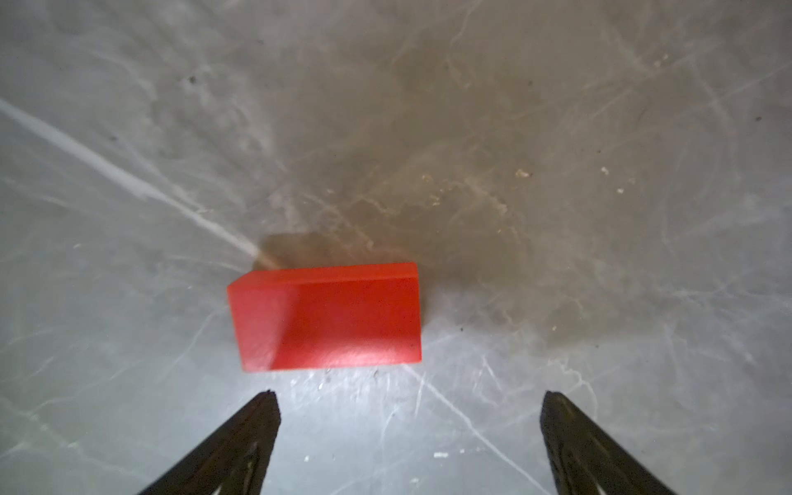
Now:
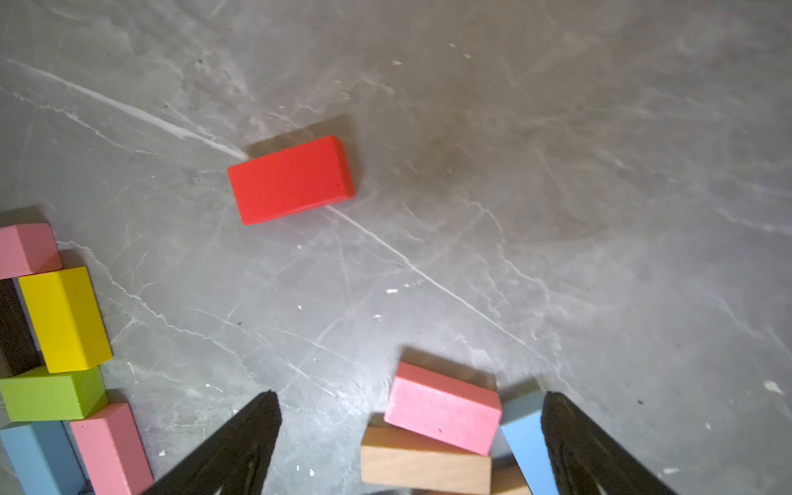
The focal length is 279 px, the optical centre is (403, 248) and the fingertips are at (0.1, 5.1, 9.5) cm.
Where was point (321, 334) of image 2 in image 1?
[332, 493]
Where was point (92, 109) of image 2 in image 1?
out of view
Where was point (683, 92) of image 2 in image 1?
out of view
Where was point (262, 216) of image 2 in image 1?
[277, 366]
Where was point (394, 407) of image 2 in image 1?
out of view
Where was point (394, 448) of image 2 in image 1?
out of view
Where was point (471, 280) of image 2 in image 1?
[543, 455]
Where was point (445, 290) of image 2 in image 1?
[509, 461]
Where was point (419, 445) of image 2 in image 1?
out of view
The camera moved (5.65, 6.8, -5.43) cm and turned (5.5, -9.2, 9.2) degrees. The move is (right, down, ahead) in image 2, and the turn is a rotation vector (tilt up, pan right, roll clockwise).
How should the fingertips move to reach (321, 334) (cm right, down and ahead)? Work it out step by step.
Match in image 1: (332, 493)
Lens distortion: small
With the camera's turn undone = (332, 493) rotated by (-5.5, 9.2, -9.2) degrees = (419, 545)
Parallax in y = 545 - 334 = 211 px
Pixels from centre = 545 - 248 = 297 px
Depth = (focal length × move down - pixels from centre × move ahead) / parallax = (279 × 6.8 - 297 × (-5.43)) / 211 = (1897.2 - (-1612.71)) / 211 = 3509.91 / 211 = 16.6 cm
Right of the camera ≈ -4.9 cm
Down from the camera ≈ 4.8 cm
From the fingertips = (right, down, depth) - fingertips = (-4.9, 4.8, 16.6) - (0.1, 5.1, 9.5) = (-5.0, -0.3, 7.1) cm
Between the fingers? no
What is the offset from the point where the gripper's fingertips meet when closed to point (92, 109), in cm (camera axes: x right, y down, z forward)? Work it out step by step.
Match in image 1: out of view, so can't triangulate
Depth ≈ 16.9 cm
Right of the camera ≈ -18.9 cm
Down from the camera ≈ -7.9 cm
From the fingertips = (right, down, depth) - fingertips = (-18.9, -7.9, 16.9) - (0.1, 5.1, 9.5) = (-19.0, -13.0, 7.4) cm
Between the fingers? no
